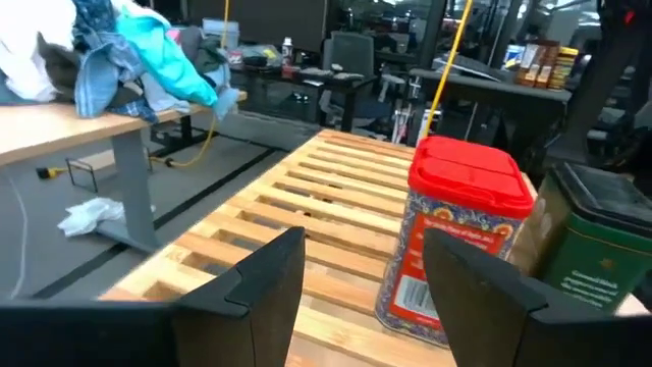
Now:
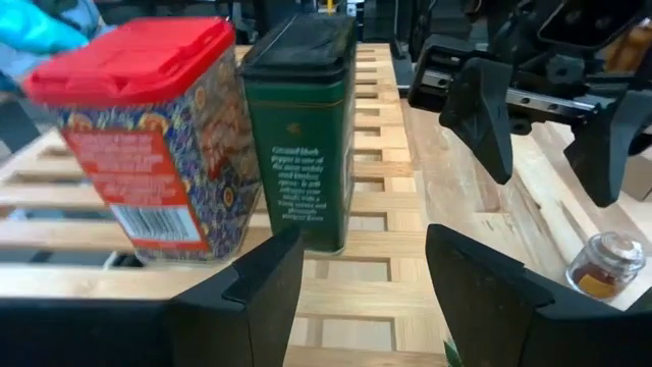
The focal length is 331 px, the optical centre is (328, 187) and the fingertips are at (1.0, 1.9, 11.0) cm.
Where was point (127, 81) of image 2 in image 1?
[500, 197]
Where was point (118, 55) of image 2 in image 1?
[473, 171]
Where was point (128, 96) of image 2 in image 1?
[501, 208]
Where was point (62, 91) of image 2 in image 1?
[448, 190]
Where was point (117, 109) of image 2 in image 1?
[483, 214]
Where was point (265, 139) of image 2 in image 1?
[569, 261]
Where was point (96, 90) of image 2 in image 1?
[483, 197]
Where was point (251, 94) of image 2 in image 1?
[579, 226]
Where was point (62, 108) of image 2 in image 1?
[437, 202]
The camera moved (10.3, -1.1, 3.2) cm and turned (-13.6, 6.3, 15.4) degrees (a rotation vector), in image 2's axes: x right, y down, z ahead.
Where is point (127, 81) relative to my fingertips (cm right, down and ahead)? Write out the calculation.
In image 1: (500, 197)
Lens distortion: small
Without the rotation = (500, 197) rotated by (13.6, -6.3, -15.4) degrees = (448, 79)
Parallax in x = 448 − 127 = 321 px
Pixels from centre = 448 − 328 = 120 px
Depth = (focal length × move right − pixels from centre × move ahead) / parallax = (331 × 10.3 − 120 × 3.2) / 321 = (3409.3 − 384) / 321 = 3025.3 / 321 = 9.4 cm
Right of the camera = (x − centre x) × depth / focal length = (127 − 328) × 9.4 / 331 = -5.7 cm
Down from the camera = (y − centre y) × depth / focal length = (81 − 187) × 9.4 / 331 = -3.0 cm
Offset = (right, down, depth) − fingertips = (-5.7, -3.0, 9.4) − (1.0, 1.9, 11.0) = (-6.7, -4.9, -1.6) cm
Between the fingers? no
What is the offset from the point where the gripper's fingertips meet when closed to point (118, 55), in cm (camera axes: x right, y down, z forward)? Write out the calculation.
In image 1: (473, 171)
Lens distortion: small
Without the rotation = (473, 171) rotated by (13.6, -6.3, -15.4) degrees = (418, 59)
Parallax in x = 418 − 118 = 300 px
Pixels from centre = 418 − 328 = 90 px
Depth = (focal length × move right − pixels from centre × move ahead) / parallax = (331 × 10.3 − 90 × 3.2) / 300 = (3409.3 − 288) / 300 = 3121.3 / 300 = 10.4 cm
Right of the camera = (x − centre x) × depth / focal length = (118 − 328) × 10.4 / 331 = -6.6 cm
Down from the camera = (y − centre y) × depth / focal length = (55 − 187) × 10.4 / 331 = -4.1 cm
Offset = (right, down, depth) − fingertips = (-6.6, -4.1, 10.4) − (1.0, 1.9, 11.0) = (-7.6, -6.0, -0.6) cm
Between the fingers? no
